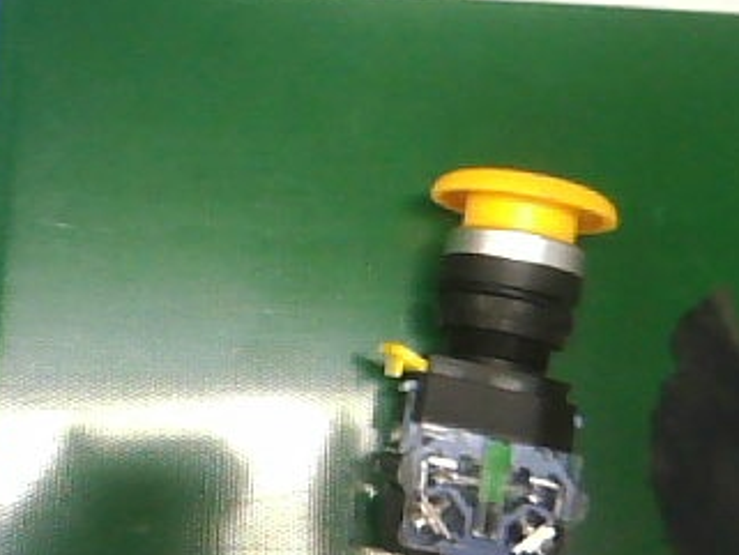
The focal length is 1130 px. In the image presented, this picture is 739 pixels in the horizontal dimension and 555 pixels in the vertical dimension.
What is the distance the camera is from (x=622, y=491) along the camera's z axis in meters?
0.25

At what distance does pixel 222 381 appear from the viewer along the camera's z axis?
0.790ft

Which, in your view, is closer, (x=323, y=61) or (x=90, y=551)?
(x=90, y=551)

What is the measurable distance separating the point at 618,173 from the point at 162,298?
0.352 feet

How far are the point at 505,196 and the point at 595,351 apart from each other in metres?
0.04

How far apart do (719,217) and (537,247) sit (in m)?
0.06

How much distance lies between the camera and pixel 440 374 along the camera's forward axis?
227 millimetres

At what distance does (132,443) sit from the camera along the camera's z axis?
0.774 feet

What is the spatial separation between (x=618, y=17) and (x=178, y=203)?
0.11 metres

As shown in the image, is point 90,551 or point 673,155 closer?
point 90,551

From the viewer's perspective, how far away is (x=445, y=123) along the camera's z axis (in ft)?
0.84

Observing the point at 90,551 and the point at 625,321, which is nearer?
the point at 90,551

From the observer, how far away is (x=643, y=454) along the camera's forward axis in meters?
0.25

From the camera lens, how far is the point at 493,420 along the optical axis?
0.23 metres

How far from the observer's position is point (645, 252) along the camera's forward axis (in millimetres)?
260

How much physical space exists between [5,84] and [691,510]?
0.18m

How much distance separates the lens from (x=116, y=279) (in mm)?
240

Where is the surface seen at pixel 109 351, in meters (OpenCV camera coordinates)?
(-0.055, 0.015, 0.238)

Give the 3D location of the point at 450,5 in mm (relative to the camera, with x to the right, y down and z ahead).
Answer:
(19, -64, 261)

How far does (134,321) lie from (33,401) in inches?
1.02

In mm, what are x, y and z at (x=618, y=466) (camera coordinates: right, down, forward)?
(53, 40, 252)
